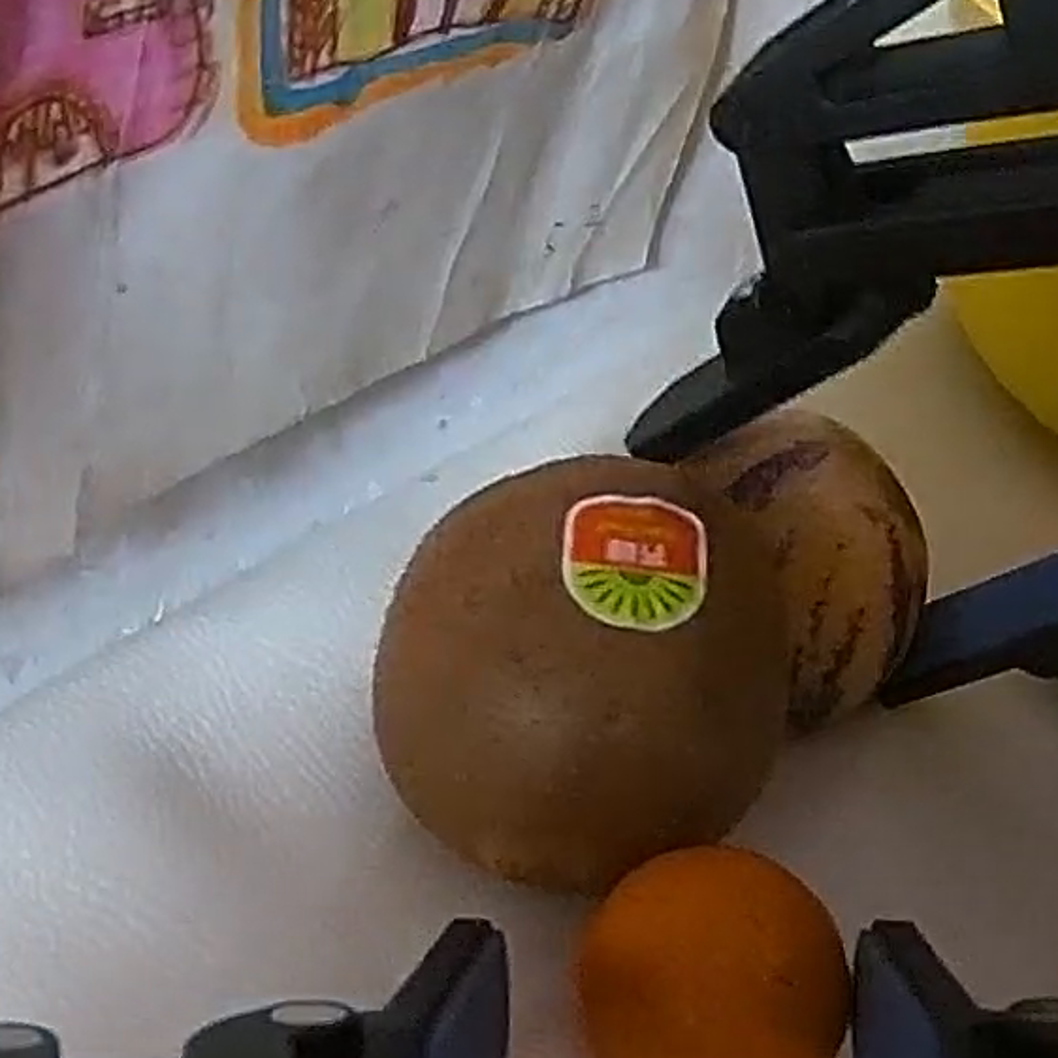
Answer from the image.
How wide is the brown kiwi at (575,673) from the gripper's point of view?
5.3 cm.
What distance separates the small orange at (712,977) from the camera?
15.0 cm.
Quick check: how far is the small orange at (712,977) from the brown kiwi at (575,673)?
4.0 cm.
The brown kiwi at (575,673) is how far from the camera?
16.6 cm.
